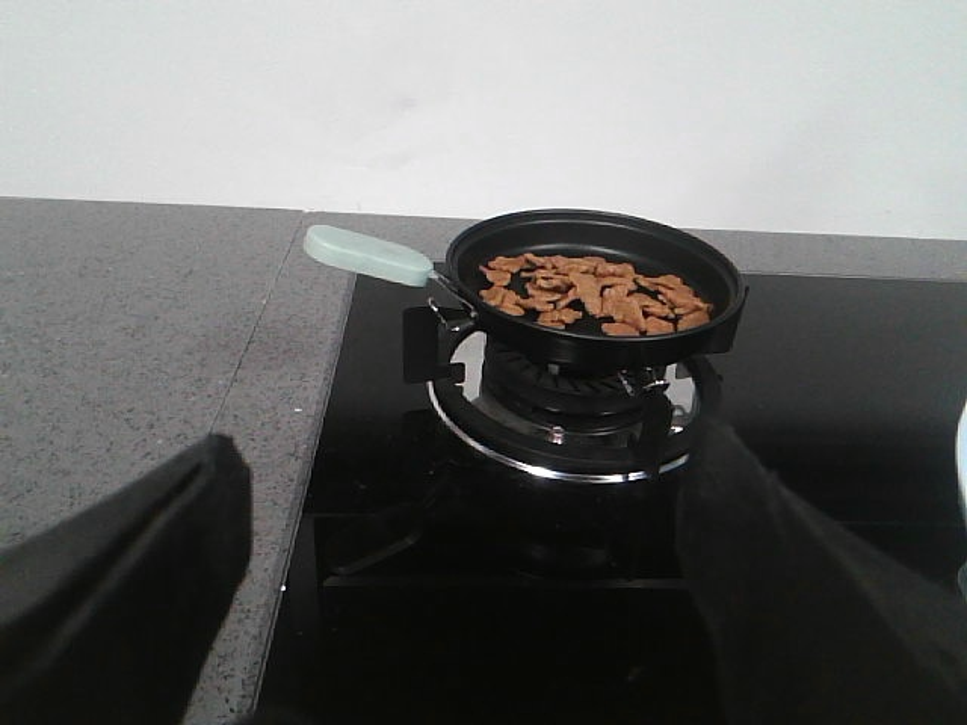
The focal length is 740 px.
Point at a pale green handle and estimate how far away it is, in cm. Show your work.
Location: (348, 249)
Endpoints: (305, 238), (430, 272)
Span in pixels = √((430 − 305)² + (272 − 238)²) = 130 px
Physical span ≈ 6.3 cm
Depth = focal length × physical span / span in pixels = 740 × 6.3 / 130 = 35.9 cm
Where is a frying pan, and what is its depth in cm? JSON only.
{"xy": [656, 248], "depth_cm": 47.0}
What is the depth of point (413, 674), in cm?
29.2
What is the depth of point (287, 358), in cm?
47.7
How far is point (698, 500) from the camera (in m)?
0.11
